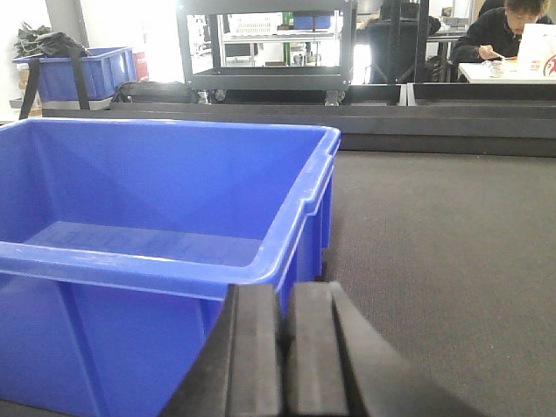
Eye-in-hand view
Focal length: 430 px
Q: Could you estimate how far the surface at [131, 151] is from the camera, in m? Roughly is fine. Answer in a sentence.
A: From the viewpoint of this photo, the surface at [131, 151] is 0.60 metres away.
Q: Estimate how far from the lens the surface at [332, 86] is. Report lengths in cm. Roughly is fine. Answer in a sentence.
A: The surface at [332, 86] has a depth from the camera of 161 centimetres.
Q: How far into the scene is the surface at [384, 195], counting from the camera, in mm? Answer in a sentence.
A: The surface at [384, 195] has a depth from the camera of 752 millimetres.
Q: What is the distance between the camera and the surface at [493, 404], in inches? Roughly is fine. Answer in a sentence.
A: In this image, the depth of the surface at [493, 404] is roughly 14 inches.
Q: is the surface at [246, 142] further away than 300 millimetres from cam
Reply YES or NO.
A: YES.
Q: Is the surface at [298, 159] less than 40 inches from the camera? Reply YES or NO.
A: YES.
